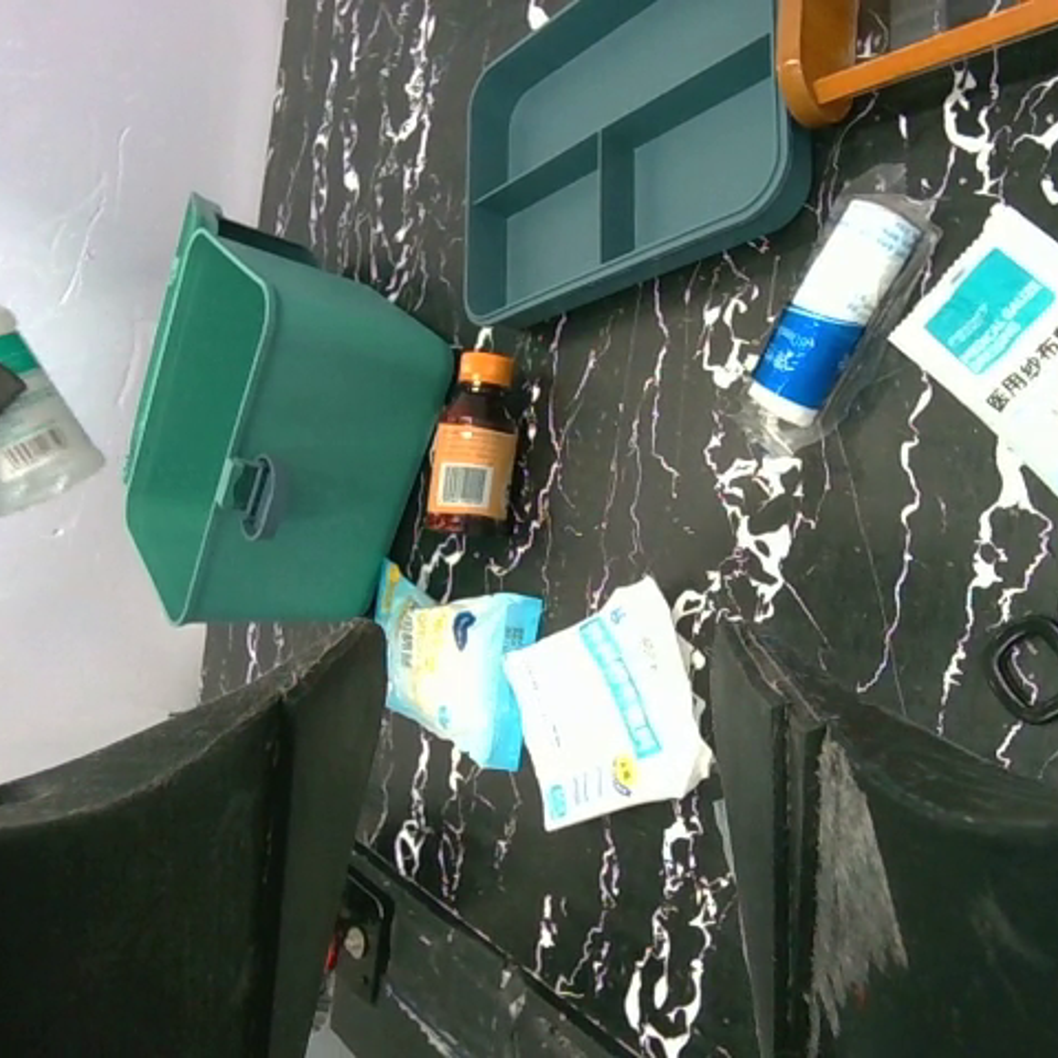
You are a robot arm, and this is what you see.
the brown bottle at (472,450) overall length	0.10 meters
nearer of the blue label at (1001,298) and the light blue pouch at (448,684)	the blue label
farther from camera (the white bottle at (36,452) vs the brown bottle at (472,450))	the brown bottle
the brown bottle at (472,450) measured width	0.04 meters
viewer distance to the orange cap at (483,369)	0.47 meters
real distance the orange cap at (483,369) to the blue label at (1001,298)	0.26 meters
